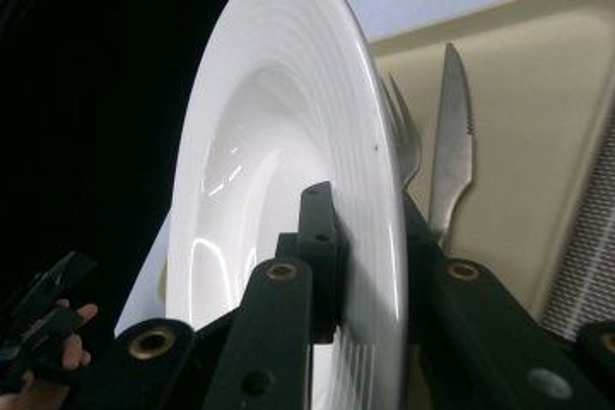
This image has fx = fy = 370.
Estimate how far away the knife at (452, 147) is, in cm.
19.5
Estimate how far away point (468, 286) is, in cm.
7.0
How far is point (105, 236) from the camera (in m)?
0.740
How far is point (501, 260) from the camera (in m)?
0.150
